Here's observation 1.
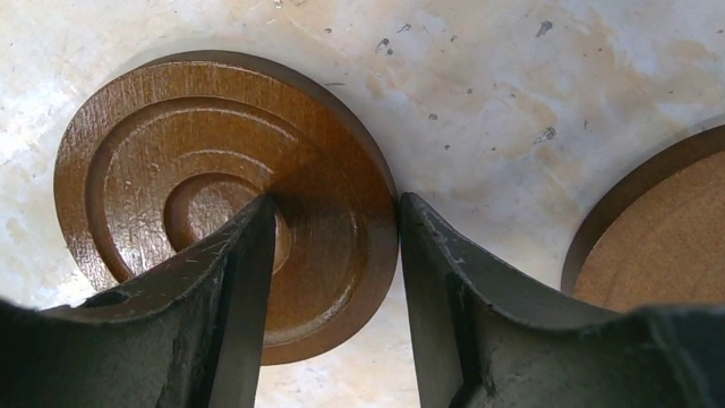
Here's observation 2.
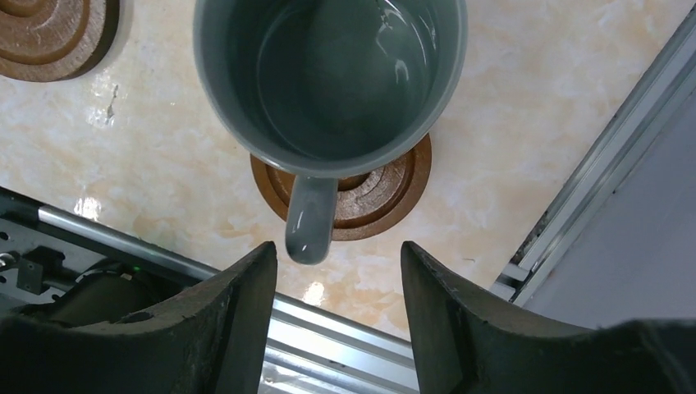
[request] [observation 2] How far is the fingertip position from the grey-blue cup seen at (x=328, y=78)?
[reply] Around 99 millimetres to the grey-blue cup seen at (x=328, y=78).
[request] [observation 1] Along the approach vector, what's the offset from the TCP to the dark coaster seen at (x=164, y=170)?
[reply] 9 millimetres along the approach axis.
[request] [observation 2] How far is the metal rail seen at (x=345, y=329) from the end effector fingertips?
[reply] roughly 153 millimetres
